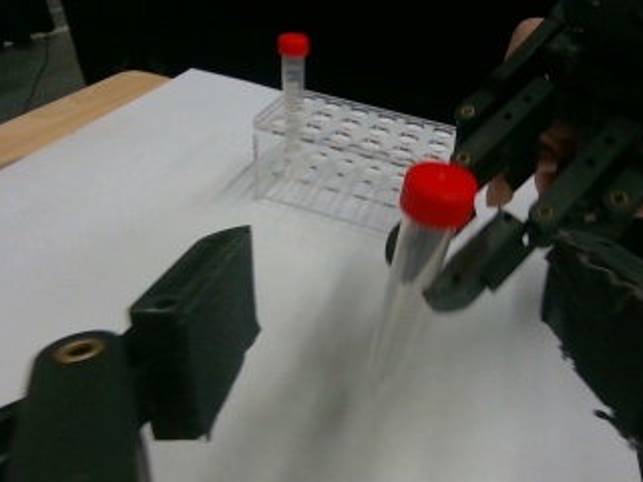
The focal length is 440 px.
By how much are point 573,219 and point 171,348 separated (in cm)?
12.7

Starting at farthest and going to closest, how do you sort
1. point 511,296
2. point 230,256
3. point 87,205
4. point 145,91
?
point 145,91 → point 87,205 → point 511,296 → point 230,256

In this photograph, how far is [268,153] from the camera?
0.352 meters

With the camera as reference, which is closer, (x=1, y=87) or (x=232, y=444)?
(x=232, y=444)

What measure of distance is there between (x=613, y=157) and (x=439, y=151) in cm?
20.1

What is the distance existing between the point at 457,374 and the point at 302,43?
0.254 metres

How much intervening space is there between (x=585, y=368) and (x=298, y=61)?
0.988 feet

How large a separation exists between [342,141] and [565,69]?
185mm

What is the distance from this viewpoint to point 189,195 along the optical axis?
37.7 centimetres

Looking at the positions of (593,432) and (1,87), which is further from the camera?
(1,87)

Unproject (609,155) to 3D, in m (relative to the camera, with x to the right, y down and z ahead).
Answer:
(0.095, -0.028, 0.135)

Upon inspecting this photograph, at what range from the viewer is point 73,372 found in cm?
6.5

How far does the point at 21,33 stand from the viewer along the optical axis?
6.907ft

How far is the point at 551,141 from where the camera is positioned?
19.6 cm

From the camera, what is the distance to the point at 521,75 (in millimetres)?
171

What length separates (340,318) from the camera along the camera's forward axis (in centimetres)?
28.6

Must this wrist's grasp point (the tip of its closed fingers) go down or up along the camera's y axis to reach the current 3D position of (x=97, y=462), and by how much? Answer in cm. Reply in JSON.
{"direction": "down", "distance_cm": 1.8}

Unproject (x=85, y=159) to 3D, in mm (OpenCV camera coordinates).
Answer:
(-210, -73, 406)

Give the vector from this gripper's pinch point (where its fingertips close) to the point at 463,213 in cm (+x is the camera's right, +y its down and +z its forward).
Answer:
(1.9, -1.4, 0.8)

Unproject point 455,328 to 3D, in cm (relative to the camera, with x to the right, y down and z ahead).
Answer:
(9.0, 5.9, 28.5)

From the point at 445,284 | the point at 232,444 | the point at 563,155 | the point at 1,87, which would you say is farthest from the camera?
the point at 1,87

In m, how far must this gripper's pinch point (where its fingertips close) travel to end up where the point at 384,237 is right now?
0.242

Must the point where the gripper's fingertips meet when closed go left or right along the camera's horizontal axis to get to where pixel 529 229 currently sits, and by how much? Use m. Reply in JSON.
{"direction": "right", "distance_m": 0.050}

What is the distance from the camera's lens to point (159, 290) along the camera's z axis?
7.8 cm

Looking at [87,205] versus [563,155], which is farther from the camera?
[87,205]

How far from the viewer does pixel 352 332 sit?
278 mm
